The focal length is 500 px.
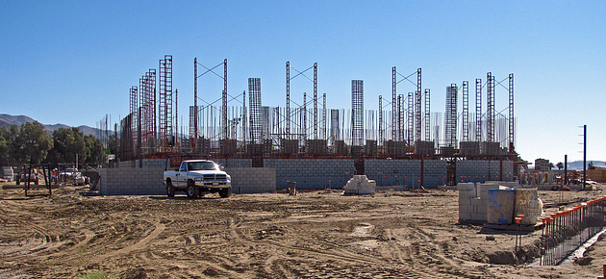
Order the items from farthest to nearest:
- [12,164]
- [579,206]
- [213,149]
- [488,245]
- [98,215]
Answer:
[12,164], [213,149], [98,215], [579,206], [488,245]

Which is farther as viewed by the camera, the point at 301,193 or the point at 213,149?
the point at 213,149

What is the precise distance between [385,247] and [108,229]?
693 centimetres

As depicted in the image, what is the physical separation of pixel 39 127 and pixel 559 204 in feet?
230

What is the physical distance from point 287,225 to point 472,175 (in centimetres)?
2553

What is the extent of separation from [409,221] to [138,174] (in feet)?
54.1

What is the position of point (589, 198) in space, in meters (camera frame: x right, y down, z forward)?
(12.87, 2.66, 22.33)

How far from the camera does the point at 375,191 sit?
28653mm

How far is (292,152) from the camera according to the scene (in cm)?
3259

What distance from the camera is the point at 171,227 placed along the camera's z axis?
12.4 metres

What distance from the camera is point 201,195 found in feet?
73.8

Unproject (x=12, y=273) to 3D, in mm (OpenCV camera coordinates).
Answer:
(-4453, 2061, 7623)

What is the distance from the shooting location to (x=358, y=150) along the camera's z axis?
3372 cm

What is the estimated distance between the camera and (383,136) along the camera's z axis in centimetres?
3906

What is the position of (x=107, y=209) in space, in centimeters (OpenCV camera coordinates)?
(-676, 241, 1715)

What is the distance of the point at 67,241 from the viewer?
1044 centimetres

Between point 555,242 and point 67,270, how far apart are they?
9.87 m

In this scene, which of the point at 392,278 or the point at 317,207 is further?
the point at 317,207

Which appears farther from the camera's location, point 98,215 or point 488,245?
point 98,215

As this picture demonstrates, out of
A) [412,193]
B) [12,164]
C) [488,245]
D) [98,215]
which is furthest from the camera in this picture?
[12,164]

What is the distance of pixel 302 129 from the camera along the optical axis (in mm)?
35594

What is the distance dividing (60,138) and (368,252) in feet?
251

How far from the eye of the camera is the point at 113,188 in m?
25.2
